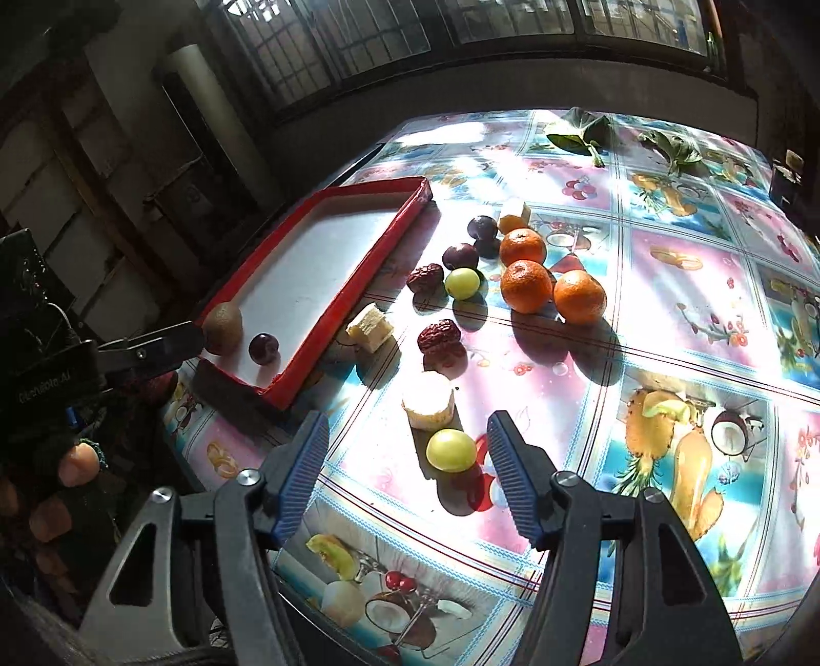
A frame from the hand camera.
(1) Would you mind estimating how wide the green grape at pixel (462, 283) is? Measure in mm. Return JSON.
Solution: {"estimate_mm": 25}
(2) The green grape at pixel (462, 283) and the red-rimmed tray: which one is nearer to the camera? Return JSON.
Solution: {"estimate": "green grape"}
